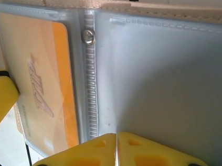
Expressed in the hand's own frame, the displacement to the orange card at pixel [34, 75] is 43 millimeters to the left, 21 millimeters up and 26 millimeters forward.
